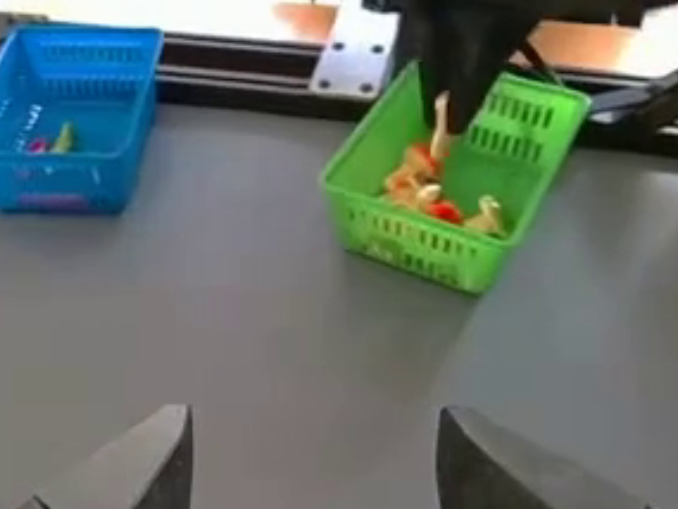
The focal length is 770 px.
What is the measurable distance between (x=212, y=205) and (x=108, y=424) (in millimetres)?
173

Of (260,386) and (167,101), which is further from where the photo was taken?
(167,101)

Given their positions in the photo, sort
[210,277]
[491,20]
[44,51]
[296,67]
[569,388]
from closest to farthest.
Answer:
1. [491,20]
2. [569,388]
3. [210,277]
4. [44,51]
5. [296,67]

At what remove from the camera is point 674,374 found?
41.6 centimetres

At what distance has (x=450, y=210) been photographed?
0.460 metres

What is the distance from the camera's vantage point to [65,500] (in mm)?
72

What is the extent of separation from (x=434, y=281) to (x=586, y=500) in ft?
1.248

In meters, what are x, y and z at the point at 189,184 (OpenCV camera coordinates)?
(-0.101, -0.047, 0.512)

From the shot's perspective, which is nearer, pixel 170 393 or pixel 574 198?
pixel 170 393

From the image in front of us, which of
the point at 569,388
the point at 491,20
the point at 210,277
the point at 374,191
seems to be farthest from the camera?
the point at 374,191

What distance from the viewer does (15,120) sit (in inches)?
20.77

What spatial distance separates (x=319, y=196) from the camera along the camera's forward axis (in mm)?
509

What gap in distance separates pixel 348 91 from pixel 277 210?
0.384 ft

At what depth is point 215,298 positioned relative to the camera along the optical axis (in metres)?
0.440

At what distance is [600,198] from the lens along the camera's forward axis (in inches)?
20.31

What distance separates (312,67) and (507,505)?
54.8cm

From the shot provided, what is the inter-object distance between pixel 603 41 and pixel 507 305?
11.46 inches

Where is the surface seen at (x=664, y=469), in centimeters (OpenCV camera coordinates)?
(15.2, 10.2, 37.5)

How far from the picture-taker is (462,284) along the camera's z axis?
0.443 metres

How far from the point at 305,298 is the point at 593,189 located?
0.210 m

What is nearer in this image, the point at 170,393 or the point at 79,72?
the point at 170,393

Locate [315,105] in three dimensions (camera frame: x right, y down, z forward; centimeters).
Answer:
(-1.9, -10.6, 56.5)

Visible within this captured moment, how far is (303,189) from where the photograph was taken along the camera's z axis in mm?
512
